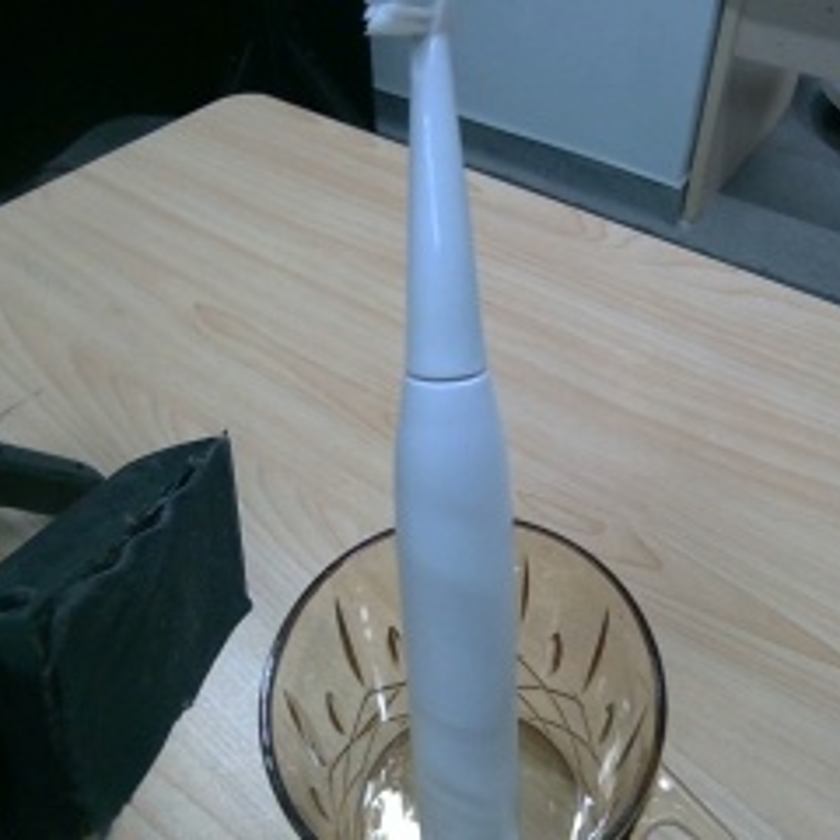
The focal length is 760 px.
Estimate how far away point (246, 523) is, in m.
0.29
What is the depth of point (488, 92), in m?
1.52
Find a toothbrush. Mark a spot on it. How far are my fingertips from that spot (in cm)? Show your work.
Where the fingertips would meet: at (570, 464), depth: about 11.2 cm
Toothbrush: at (449, 526), depth: about 14.6 cm
Ahead = object depth - fingertip depth = 14.6 - 11.2 = 3.4 cm
Right of the fingertips: about -2.0 cm
Down from the fingertips: about 1.4 cm
Total distance = sqrt(ahead^2 + right^2 + down^2) = sqrt(3.4^2 + (-2.0)^2 + 1.4^2) = 4.2 cm
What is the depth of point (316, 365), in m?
0.35
